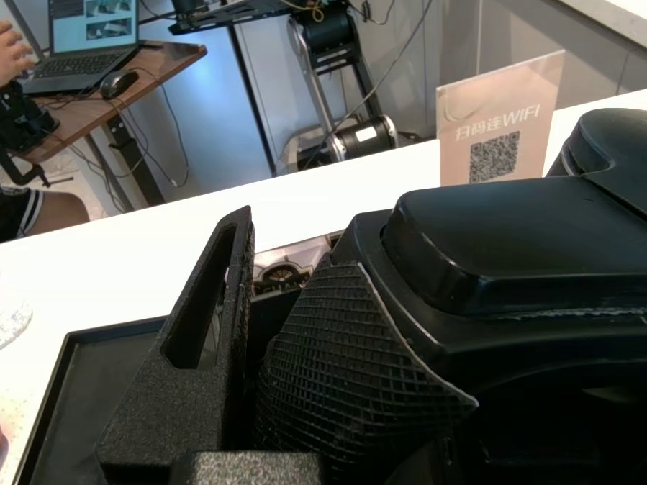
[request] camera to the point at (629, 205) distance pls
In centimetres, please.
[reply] Roughly 7.7 centimetres from the viewpoint.
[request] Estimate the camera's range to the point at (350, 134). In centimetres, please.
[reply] That's 139.6 centimetres.
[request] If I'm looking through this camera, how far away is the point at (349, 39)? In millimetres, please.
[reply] That's 1405 millimetres.
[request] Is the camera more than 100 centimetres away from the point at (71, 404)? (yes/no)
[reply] no
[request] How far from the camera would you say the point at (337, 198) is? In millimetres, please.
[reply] About 579 millimetres from the camera.
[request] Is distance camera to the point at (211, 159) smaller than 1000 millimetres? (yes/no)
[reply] no
